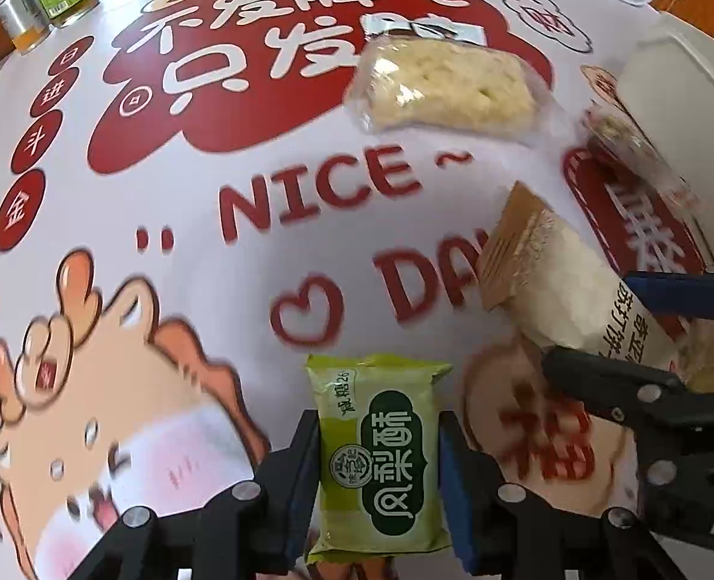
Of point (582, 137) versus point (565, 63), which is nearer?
point (582, 137)

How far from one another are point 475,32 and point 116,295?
0.265 meters

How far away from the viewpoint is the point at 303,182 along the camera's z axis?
0.537ft

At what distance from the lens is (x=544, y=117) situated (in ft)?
0.620

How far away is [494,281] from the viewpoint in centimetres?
12.9

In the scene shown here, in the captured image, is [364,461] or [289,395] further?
[289,395]

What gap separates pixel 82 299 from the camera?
5.62 inches

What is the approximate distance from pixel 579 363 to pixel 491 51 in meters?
0.174

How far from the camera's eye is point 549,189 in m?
0.169

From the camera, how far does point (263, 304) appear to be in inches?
5.66

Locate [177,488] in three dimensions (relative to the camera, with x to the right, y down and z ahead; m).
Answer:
(-0.071, 0.075, 0.118)

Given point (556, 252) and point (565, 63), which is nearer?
point (556, 252)

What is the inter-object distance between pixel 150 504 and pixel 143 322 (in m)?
0.076

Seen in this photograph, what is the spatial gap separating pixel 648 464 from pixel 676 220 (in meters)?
0.198

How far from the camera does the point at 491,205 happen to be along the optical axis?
163mm

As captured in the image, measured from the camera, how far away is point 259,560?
2.39 inches

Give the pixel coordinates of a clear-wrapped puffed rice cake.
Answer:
(439, 88)

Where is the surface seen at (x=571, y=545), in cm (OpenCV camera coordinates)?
(4.6, 5.4, 5.6)

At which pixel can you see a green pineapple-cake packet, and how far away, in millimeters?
(380, 456), 103 millimeters
